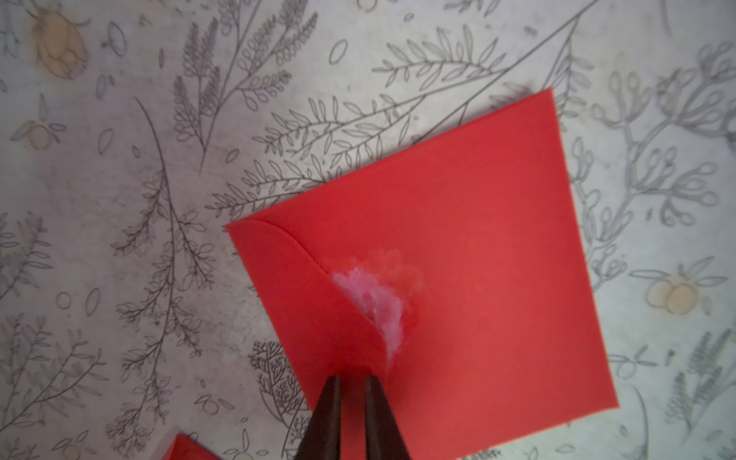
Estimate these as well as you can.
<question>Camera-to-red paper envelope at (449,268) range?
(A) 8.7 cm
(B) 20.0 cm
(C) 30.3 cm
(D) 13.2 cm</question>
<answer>A</answer>
